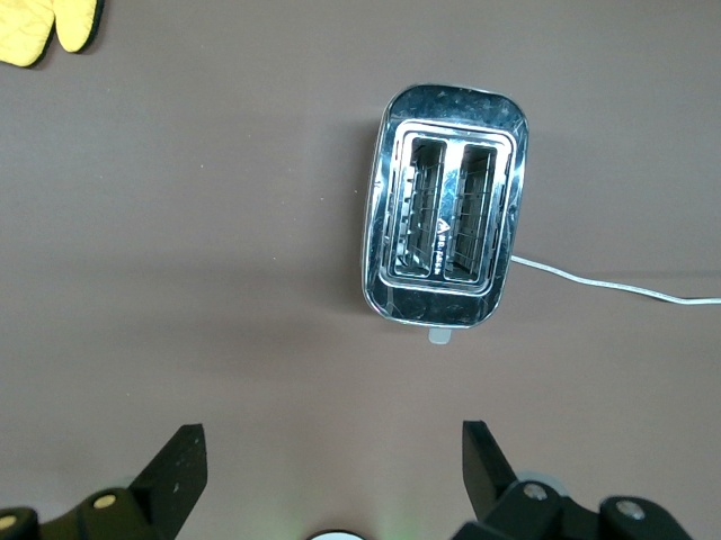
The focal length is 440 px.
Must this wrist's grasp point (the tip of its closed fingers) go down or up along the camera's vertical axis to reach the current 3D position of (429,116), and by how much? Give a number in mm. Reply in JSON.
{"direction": "up", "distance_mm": 213}

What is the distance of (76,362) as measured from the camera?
64.5 cm

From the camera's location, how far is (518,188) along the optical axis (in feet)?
1.464

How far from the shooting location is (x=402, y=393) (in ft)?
2.176

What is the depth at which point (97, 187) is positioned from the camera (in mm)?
603

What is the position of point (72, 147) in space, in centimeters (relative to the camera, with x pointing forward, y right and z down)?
(59.5, -40.1, -17.1)

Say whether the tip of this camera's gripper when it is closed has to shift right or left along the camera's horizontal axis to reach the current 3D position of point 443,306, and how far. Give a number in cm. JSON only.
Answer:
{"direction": "right", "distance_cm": 9.5}

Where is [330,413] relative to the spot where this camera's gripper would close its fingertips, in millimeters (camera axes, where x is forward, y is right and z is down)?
(502, -39, 157)

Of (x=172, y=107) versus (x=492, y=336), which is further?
(x=492, y=336)

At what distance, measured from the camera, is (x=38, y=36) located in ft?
1.847

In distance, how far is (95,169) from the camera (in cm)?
60.0

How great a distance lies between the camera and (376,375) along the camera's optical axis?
65.8 cm

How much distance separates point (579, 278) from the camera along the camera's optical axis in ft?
2.101

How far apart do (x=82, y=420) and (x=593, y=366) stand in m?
0.785

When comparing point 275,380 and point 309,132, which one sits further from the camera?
point 275,380

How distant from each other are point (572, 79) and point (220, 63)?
484 millimetres

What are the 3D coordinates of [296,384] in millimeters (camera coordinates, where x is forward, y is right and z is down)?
(658, -100, 170)

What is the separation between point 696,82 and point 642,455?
0.562 meters

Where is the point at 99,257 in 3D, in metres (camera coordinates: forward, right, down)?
(0.619, -0.377, -0.021)

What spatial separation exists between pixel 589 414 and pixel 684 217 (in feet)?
1.070

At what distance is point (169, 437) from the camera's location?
0.666 metres

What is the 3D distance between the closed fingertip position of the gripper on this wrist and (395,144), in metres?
0.331

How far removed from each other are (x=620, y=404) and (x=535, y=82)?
501mm

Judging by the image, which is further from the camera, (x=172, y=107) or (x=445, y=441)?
(x=445, y=441)

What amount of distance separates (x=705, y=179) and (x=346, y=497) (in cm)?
71.9
